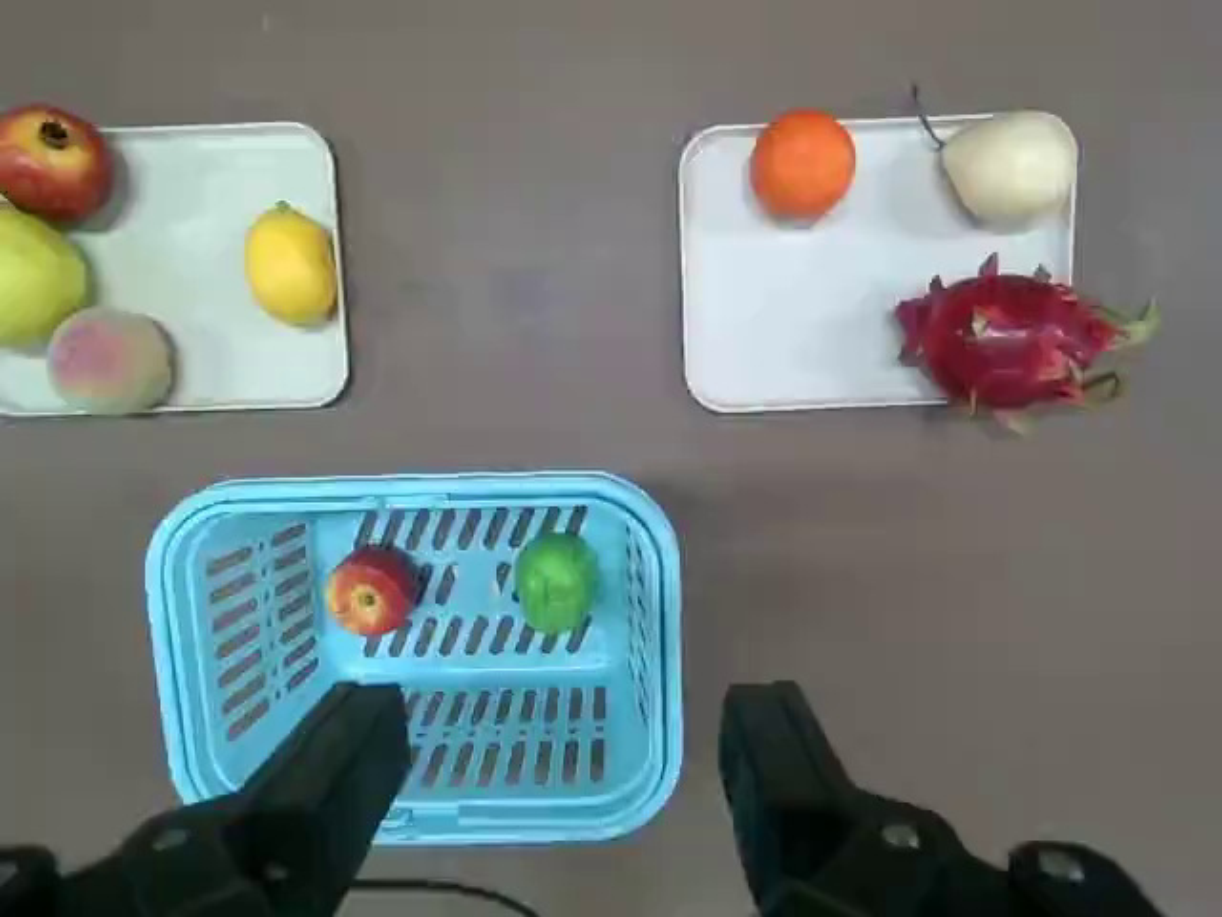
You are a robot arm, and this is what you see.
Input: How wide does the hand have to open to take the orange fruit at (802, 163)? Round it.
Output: 7 centimeters
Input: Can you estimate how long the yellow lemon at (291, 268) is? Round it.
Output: 9 centimeters
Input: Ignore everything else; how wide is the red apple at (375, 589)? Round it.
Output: 7 centimeters
